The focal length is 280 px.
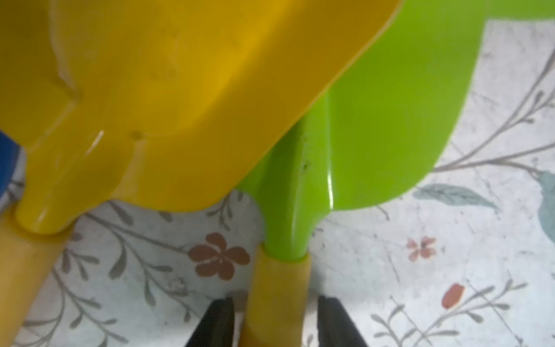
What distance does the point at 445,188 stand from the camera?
8.8 cm

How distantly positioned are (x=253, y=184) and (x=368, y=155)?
32mm

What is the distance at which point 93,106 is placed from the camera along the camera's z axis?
0.210 feet

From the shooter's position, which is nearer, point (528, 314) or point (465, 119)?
point (465, 119)

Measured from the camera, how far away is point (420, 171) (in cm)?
8.4

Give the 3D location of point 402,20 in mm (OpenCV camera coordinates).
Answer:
(27, -31, 60)

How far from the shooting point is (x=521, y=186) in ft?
0.297

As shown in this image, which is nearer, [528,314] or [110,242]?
[110,242]

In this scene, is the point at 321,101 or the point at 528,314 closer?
the point at 321,101

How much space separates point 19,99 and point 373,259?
0.105 m

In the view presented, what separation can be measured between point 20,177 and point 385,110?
102 millimetres

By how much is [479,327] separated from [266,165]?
104mm

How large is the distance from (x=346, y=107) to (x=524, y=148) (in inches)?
2.34

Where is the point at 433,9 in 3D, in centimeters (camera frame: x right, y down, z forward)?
(3.4, -3.3, 5.9)

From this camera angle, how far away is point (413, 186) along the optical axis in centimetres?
8.7

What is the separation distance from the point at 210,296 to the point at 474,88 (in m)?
0.100

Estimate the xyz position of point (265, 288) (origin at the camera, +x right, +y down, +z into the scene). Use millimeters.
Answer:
(-4, 30, 82)

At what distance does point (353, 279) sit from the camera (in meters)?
0.098

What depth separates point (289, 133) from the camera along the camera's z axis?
0.235 ft

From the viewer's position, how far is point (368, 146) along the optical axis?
0.076 metres

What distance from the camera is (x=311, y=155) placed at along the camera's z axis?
0.242 feet
